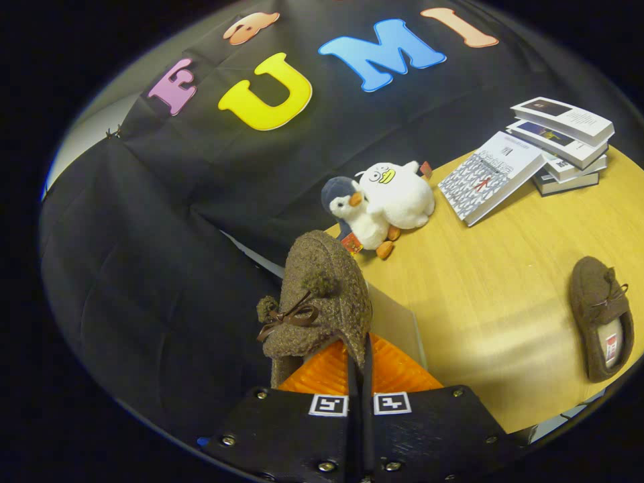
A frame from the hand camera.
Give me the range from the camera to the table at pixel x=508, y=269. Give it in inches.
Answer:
About 10.6 in from the camera.
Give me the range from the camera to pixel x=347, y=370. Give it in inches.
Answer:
About 3.5 in from the camera.
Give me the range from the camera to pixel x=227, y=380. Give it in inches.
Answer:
About 25.2 in from the camera.
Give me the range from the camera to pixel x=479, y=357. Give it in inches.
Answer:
About 8.8 in from the camera.
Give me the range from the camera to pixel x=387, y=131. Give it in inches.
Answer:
About 24.4 in from the camera.
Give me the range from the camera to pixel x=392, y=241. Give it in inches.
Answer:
About 20.5 in from the camera.
